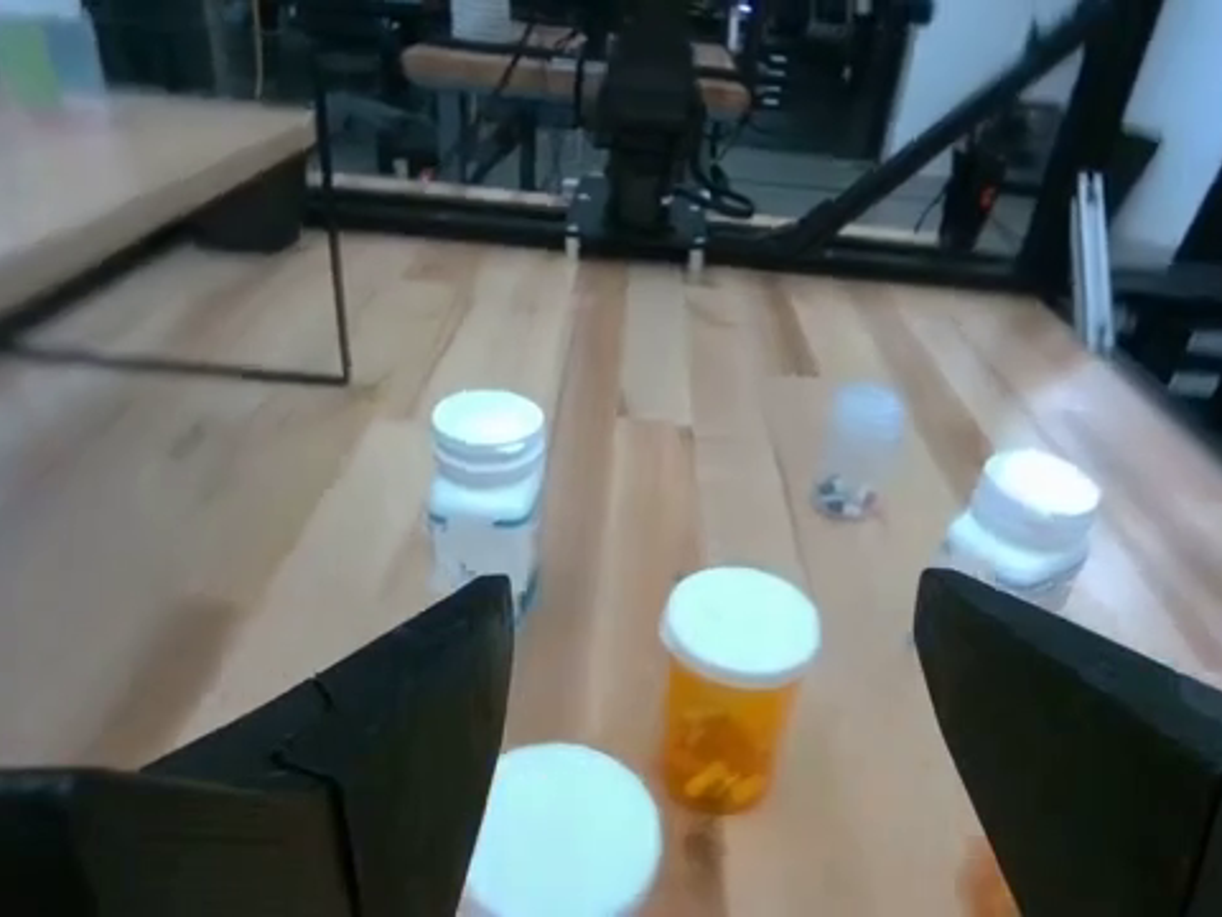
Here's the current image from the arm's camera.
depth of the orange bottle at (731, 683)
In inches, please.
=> 8.7
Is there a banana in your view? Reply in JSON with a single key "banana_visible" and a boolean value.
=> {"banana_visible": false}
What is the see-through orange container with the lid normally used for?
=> Holding prescription pills
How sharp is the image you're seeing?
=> It is somewhat blurry, with soft detail across much of the scene.
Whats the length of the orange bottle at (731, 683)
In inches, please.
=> 3.0
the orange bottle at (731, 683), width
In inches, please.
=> 1.5
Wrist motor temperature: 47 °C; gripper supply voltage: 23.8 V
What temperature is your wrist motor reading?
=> 47 °C
